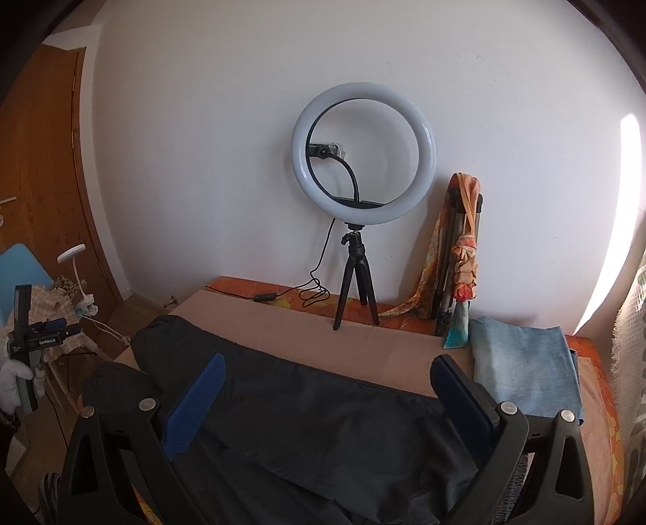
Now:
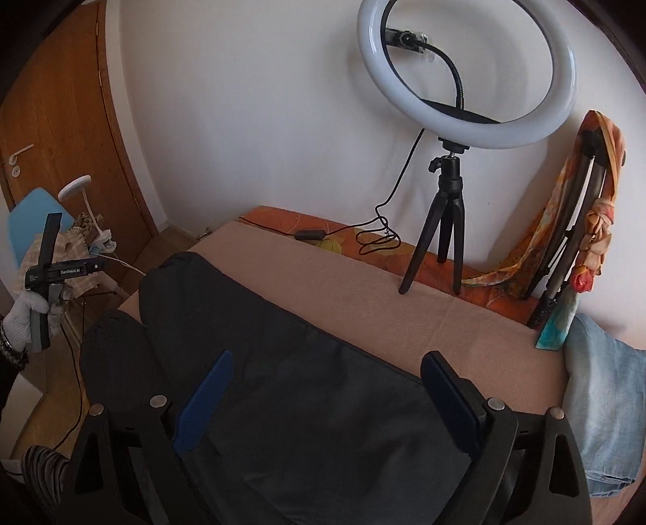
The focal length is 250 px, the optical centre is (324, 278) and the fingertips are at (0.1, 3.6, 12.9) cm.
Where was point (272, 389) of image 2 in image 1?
[254, 399]
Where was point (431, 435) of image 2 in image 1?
[367, 411]
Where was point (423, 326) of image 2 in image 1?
[353, 347]
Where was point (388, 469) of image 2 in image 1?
[342, 433]
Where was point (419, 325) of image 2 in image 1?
[350, 347]
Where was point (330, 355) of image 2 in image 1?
[291, 374]
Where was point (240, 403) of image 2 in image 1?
[232, 411]
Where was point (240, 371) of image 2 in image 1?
[229, 391]
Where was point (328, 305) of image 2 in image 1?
[285, 344]
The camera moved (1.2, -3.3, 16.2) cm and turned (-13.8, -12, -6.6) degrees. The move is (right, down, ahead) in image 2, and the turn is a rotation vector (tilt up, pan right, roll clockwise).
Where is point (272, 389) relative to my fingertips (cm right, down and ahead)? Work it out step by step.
Match in image 1: (254, 399)
Lens distortion: too large to triangulate
Estimated depth ≈ 26.5 cm
Right of the camera ≈ -6.1 cm
Down from the camera ≈ 13.0 cm
From the fingertips = (right, down, depth) - fingertips = (-6.1, 13.0, 26.5) - (0.1, 3.6, 12.9) = (-6.2, 9.4, 13.6) cm
Is that point where the fingertips would close? no
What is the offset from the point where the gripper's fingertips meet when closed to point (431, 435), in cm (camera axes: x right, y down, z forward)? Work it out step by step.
Match in image 1: (367, 411)
Lens distortion: too large to triangulate
Estimated depth ≈ 20.5 cm
Right of the camera ≈ 11.1 cm
Down from the camera ≈ 16.5 cm
From the fingertips = (right, down, depth) - fingertips = (11.1, 16.5, 20.5) - (0.1, 3.6, 12.9) = (11.0, 12.9, 7.6) cm
Is that point where the fingertips would close? no
